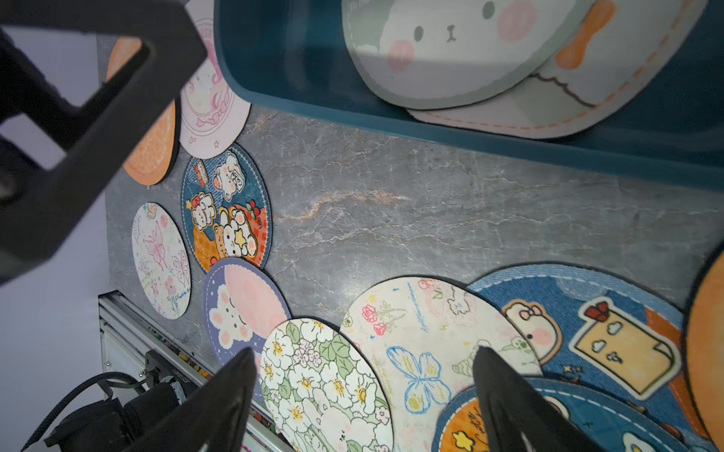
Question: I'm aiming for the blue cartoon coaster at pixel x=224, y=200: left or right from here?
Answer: Should be left.

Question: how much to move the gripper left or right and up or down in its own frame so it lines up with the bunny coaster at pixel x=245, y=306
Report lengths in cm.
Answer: The sideways and vertical offset from the gripper's axis to the bunny coaster at pixel x=245, y=306 is 15.2 cm left and 14.8 cm down.

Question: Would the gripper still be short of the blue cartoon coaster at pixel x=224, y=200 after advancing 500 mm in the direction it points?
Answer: No

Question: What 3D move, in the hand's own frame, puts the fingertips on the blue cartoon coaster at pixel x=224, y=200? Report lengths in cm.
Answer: It's 17.5 cm left, 3.2 cm down and 23.3 cm forward.

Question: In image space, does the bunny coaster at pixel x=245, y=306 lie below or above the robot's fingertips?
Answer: In the picture, the bunny coaster at pixel x=245, y=306 is above the robot's fingertips.

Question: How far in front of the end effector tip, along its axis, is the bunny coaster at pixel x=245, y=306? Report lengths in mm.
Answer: 182 mm more.

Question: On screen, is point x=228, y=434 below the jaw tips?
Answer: Yes.

